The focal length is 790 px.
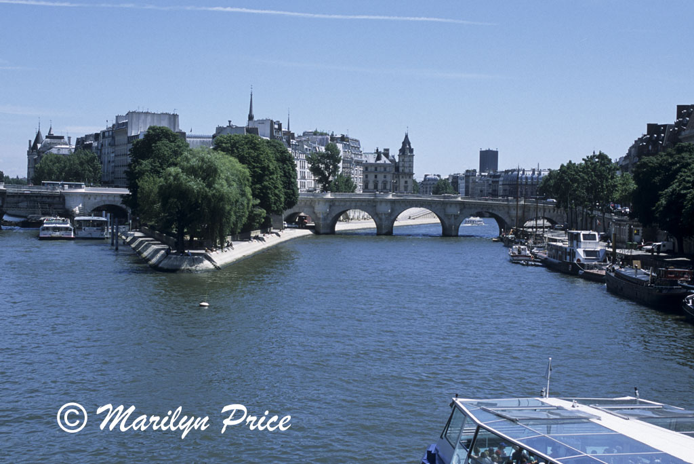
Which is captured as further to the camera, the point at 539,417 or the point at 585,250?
the point at 585,250

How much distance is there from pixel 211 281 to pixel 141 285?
5395 millimetres

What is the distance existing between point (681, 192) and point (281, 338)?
36509 millimetres

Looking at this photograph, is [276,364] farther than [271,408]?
Yes

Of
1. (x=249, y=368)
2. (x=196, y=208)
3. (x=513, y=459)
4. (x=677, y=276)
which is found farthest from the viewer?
(x=196, y=208)

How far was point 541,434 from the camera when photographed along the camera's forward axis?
1492cm

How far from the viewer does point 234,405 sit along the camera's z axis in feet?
86.0

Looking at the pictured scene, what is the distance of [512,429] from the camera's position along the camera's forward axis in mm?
15258

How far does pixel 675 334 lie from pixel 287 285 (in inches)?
1024

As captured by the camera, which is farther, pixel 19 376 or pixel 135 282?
pixel 135 282

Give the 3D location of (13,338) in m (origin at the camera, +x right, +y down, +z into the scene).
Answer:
(-14.94, 4.75, 35.47)

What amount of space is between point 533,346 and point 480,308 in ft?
35.6

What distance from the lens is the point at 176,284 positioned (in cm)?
5519

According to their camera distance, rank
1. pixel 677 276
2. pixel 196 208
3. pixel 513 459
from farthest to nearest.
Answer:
pixel 196 208 → pixel 677 276 → pixel 513 459

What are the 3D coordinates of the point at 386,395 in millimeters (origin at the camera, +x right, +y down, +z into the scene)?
(1371, 5659, 27391)

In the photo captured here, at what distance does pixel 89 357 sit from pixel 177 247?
34621mm

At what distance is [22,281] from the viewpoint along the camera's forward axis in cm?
5362

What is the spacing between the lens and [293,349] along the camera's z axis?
113ft

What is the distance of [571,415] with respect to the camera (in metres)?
16.2

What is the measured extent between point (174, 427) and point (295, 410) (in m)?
3.91

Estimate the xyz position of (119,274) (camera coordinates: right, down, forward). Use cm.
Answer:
(-1704, 317, 5938)

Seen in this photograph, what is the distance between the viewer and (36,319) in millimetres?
40094

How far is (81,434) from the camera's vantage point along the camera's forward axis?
2347 cm
